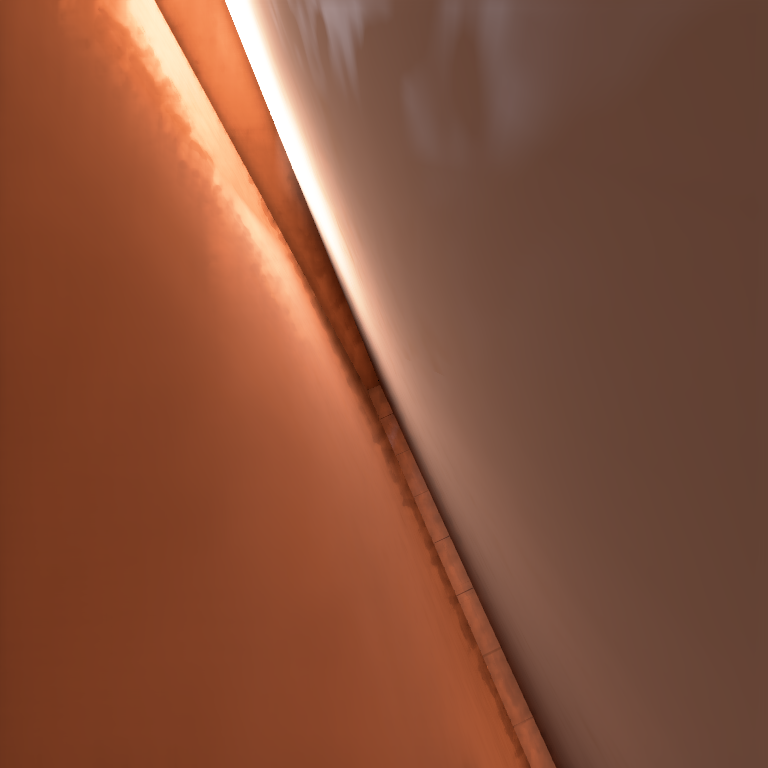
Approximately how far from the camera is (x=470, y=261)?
9.3cm

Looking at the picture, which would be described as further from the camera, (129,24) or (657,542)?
(129,24)

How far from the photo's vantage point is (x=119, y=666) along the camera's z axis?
70 millimetres

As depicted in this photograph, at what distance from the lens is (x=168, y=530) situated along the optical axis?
9.8cm

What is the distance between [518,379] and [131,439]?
0.443ft

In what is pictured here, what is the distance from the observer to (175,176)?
254 mm

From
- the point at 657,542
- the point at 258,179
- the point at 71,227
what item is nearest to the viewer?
the point at 657,542

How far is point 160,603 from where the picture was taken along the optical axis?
8.6 cm

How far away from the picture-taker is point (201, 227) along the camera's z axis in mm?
261

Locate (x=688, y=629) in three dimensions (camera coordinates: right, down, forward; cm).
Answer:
(7.4, 5.9, 6.9)

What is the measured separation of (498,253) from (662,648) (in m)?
0.12

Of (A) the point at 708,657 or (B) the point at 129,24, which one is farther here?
(B) the point at 129,24

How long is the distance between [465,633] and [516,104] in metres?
1.68

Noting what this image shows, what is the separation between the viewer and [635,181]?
0.04 metres

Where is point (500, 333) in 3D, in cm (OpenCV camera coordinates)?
(3.8, -1.7, 9.5)

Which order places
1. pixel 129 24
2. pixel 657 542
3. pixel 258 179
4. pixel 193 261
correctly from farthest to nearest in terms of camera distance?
pixel 258 179
pixel 129 24
pixel 193 261
pixel 657 542

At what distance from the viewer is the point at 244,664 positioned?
4.11 inches

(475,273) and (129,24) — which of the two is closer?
(475,273)

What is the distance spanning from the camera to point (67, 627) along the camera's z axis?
0.211 feet

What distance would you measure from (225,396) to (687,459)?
19.3 centimetres

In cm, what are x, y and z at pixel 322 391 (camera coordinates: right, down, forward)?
(-10.4, 1.3, 48.3)

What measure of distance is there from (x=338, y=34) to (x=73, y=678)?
217 mm

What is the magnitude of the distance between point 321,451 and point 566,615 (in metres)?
0.24
